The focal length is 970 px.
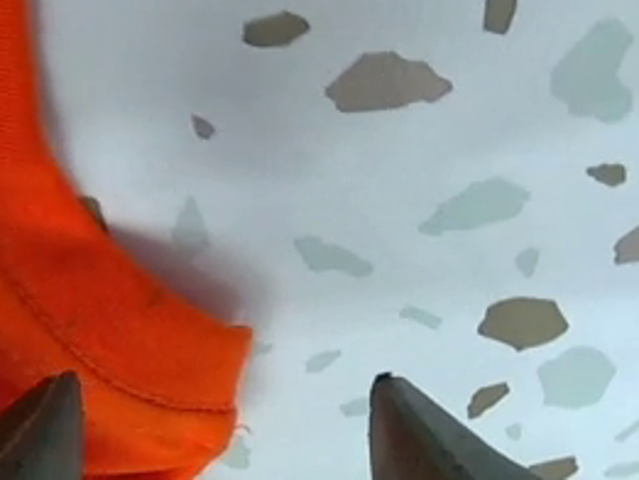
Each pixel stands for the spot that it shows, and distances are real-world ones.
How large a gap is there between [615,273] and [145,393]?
0.101 m

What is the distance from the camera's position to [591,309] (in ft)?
0.707

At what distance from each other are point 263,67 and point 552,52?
0.049m

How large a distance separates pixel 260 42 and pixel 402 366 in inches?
3.56

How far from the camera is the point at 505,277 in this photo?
0.204 m

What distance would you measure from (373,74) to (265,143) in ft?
0.072

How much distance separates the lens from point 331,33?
6.19 inches

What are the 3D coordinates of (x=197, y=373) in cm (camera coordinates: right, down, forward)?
(-2.4, 2.6, 18.7)

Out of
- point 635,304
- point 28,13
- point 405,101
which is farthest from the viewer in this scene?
point 635,304

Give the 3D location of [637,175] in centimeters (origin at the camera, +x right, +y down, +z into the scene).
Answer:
(6.1, -1.2, 19.1)

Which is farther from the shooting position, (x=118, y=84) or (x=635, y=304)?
(x=635, y=304)

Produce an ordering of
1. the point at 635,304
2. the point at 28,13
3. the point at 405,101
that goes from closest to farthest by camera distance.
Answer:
the point at 28,13 → the point at 405,101 → the point at 635,304

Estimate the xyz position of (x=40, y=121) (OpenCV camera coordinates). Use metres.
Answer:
(-0.046, -0.020, 0.157)

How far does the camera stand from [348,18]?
15.6cm

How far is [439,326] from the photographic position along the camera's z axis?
0.210 metres

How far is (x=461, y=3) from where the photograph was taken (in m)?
0.158

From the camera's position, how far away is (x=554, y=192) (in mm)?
190

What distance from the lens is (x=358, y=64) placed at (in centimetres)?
16.2

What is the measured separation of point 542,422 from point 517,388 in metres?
0.017

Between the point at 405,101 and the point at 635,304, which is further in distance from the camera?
the point at 635,304

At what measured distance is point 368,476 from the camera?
244 mm
